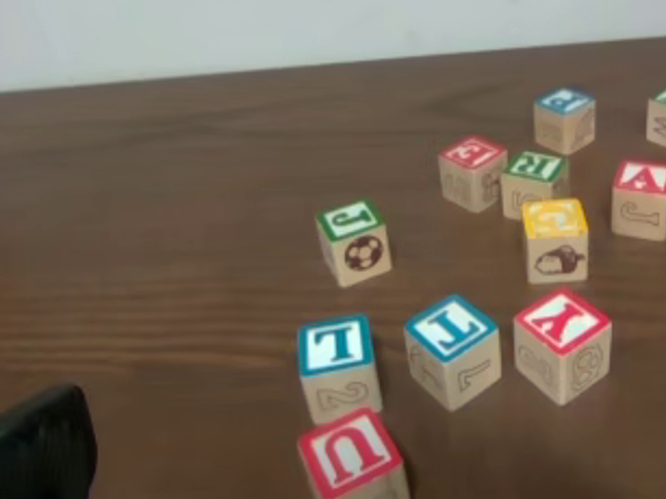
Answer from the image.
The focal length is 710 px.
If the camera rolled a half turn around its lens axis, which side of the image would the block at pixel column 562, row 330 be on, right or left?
left

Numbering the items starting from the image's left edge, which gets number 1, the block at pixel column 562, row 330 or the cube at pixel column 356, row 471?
the cube

